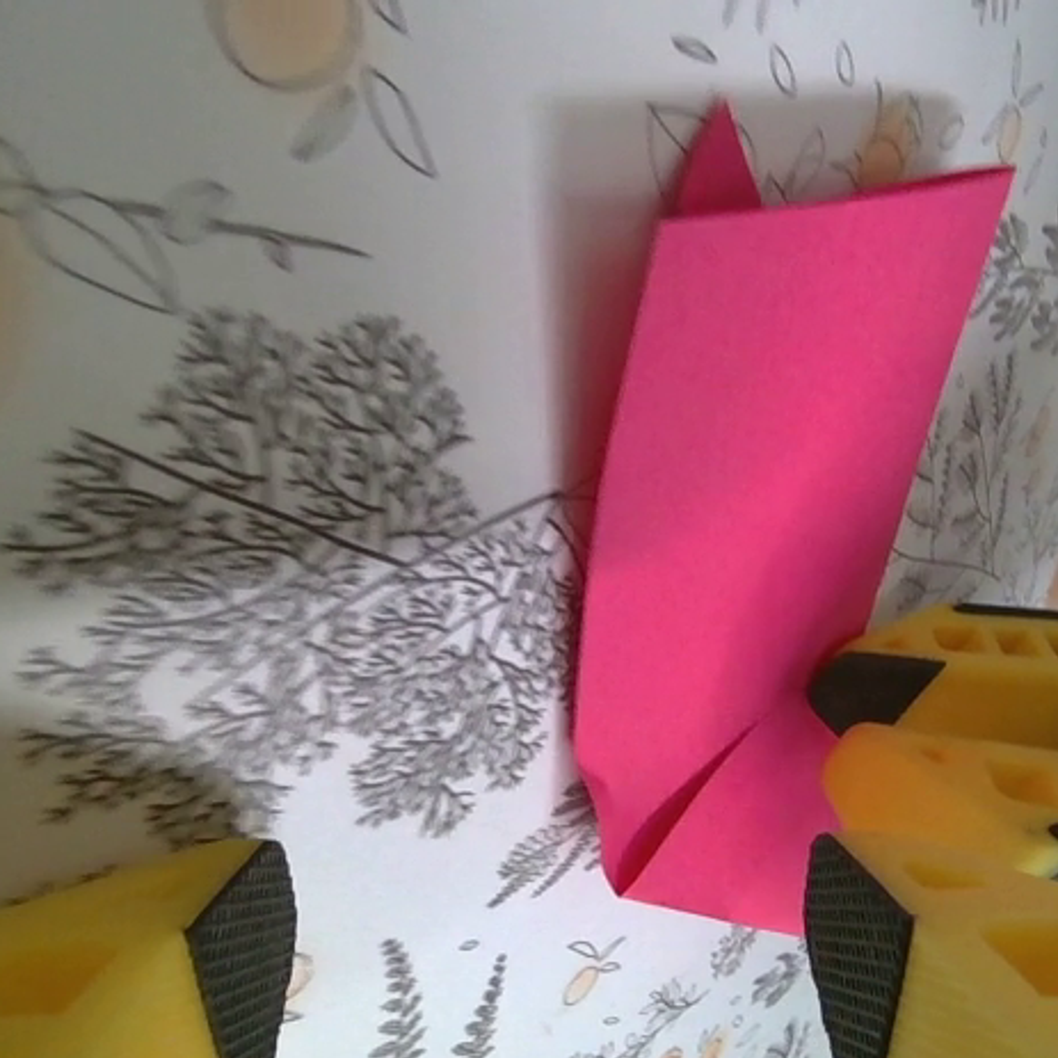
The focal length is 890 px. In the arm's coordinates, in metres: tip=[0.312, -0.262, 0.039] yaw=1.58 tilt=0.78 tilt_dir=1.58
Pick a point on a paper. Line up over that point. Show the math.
Paper: pixel (775, 481)
Where the gripper would land: (405, 769)
Offset right in the picture ≈ 0.069 m
Offset up in the picture ≈ 0.020 m
Picture right, in the arm's axes = (cos(yaw), sin(yaw)) = (cos(1.58), sin(1.58)) = (-0.009, 1.000)
Picture up, in the arm's axes = (-sin(yaw), cos(yaw)) = (-1.000, -0.009)
Move = offset right × picture right + offset up × picture up = 0.069 × (-0.009, 1.000) + 0.020 × (-1.000, -0.009) = (-0.021, 0.069) m
Goal = tip + move = (0.312, -0.262) + (-0.021, 0.069) = (0.291, -0.193) m
Length of the move = √((-0.021)² + 0.069²) = 0.072 m
Lined up before the move (within 0.02 m)? 0.072 ≥ 0.02, so no
